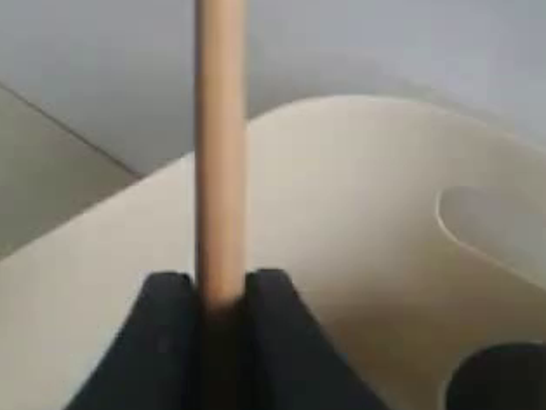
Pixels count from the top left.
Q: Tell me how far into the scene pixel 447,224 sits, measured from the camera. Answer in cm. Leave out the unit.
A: 34.4
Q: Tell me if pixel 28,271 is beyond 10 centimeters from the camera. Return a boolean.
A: True
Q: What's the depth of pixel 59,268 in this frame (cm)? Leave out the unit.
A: 25.2
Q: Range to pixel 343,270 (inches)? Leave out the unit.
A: 14.0
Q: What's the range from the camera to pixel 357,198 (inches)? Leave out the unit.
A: 13.4
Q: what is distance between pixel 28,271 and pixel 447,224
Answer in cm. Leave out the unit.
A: 17.0
